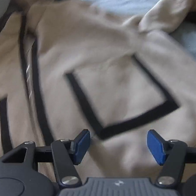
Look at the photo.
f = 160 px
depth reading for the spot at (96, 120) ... 180mm.
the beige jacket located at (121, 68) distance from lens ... 234mm.
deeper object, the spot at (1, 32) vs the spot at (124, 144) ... The spot at (1, 32).
